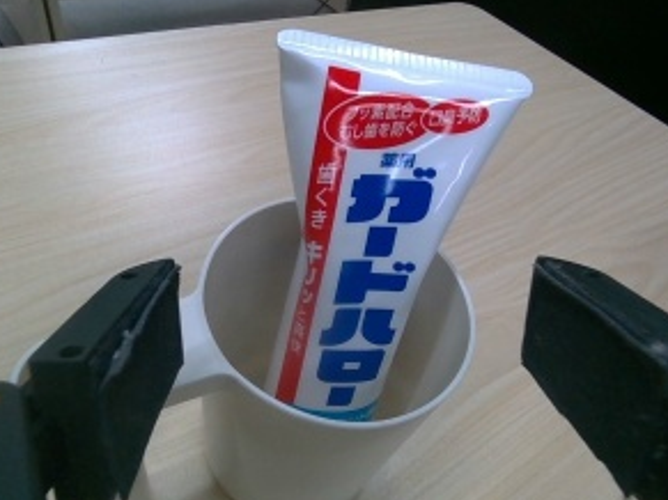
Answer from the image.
Q1. What's the distance to the white handled cup located at (324,441) from the camera position? I need it in cm.
A1. about 11.6 cm

Q2. Estimate the camera's range to the point at (53,26). I need it in cm.
A2. about 129.8 cm

Q3. Between the point at (435,193) and the white handled cup located at (324,441), what's the distance? I need it in cm.
A3. about 6.4 cm

Q4. When you look at this photo, can you tell me which of the two, the point at (28,324) or the point at (370,274), is positioned farther away from the camera that took it?
A4. the point at (28,324)

Q5. Where along the depth axis is the point at (464,134), counting from the camera? I need it in cm.
A5. about 11.6 cm

Q6. Estimate how far from the lens the point at (435,193) is. I need it in cm.
A6. about 11.9 cm

Q7. Compare the depth of the point at (448,127) and the point at (40,184). Which is farther?
A7. the point at (40,184)

